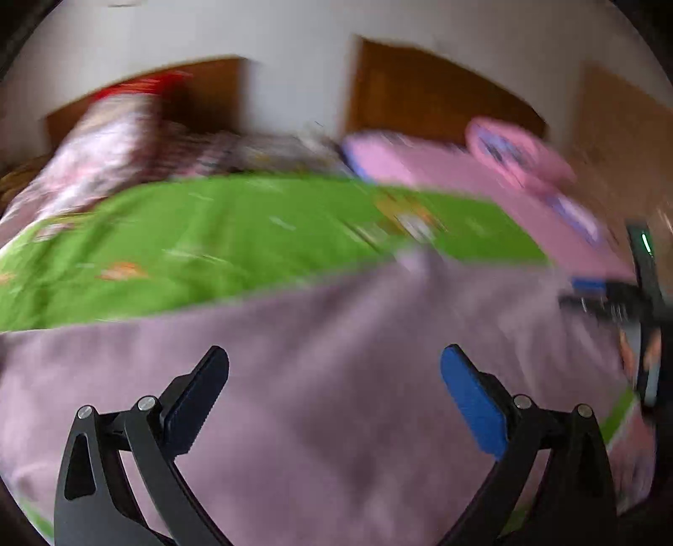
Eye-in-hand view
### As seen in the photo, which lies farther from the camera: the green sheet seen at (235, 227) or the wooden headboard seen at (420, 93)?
wooden headboard

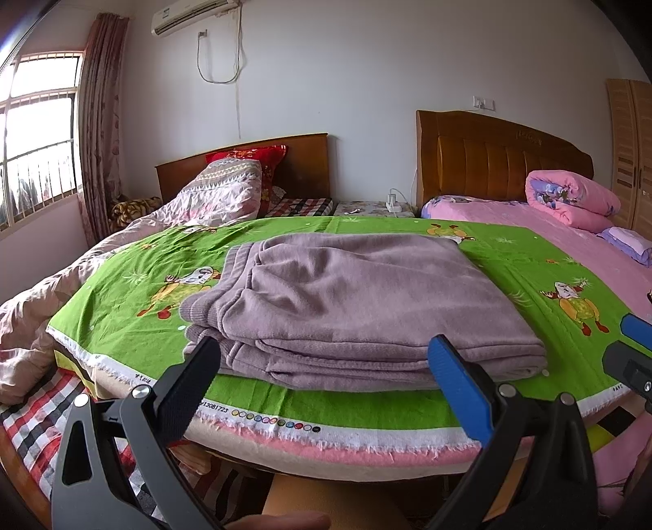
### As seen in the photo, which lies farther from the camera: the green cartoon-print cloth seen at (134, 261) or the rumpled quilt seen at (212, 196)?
rumpled quilt

